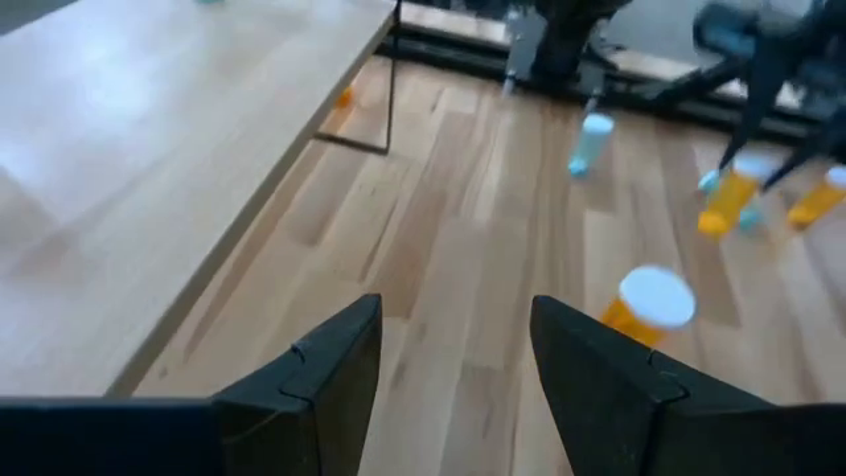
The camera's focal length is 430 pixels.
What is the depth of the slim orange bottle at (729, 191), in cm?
37.8
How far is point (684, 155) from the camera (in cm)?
50.0
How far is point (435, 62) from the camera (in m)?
0.566
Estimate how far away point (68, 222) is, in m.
0.170
